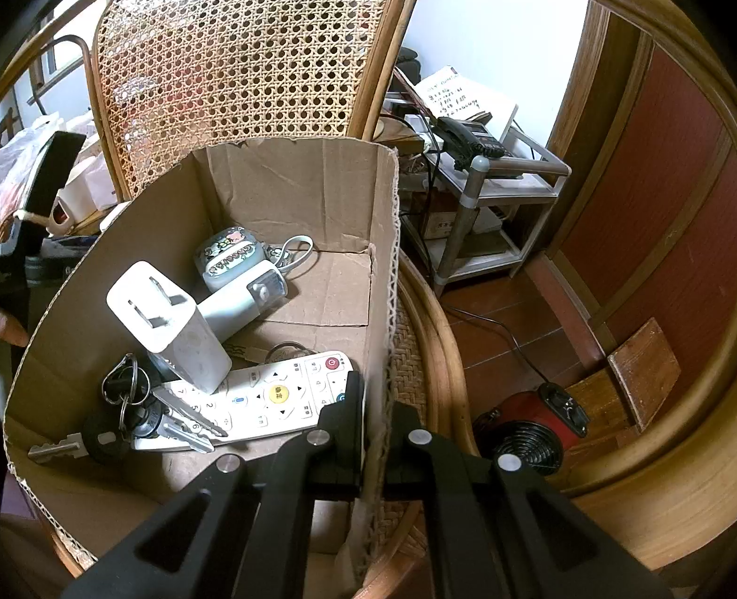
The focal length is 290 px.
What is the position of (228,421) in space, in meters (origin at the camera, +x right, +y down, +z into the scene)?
(-0.078, 0.067, 0.136)

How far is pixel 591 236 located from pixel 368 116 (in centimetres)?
87.3

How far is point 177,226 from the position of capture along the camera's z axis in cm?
18.1

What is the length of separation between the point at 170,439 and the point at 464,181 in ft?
2.046

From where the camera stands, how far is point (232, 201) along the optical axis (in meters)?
0.214

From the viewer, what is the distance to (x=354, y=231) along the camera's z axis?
0.232 metres

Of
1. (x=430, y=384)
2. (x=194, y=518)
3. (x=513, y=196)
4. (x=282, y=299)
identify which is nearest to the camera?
(x=194, y=518)

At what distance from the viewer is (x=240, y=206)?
0.218 m

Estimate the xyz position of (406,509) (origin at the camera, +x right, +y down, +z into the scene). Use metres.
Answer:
(0.023, 0.121, 0.134)

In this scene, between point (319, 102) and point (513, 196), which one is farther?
point (513, 196)

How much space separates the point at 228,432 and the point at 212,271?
0.390 feet

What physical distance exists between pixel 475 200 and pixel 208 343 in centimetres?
54.2

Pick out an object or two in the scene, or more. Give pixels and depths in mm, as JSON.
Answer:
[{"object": "white charger", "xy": [169, 328], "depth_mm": 97}, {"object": "patterned case", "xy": [230, 253], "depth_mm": 204}, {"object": "remote", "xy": [270, 398], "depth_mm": 147}, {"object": "red heater", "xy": [532, 435], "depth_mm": 400}, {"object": "phone", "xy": [471, 140], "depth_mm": 496}, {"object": "grey flashlight", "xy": [242, 304], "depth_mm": 183}]

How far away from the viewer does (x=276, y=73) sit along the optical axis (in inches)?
8.49

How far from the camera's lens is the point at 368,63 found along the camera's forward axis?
208 mm

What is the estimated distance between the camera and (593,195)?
0.665m

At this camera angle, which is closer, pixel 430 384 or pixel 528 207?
pixel 430 384

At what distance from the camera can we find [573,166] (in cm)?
62.4
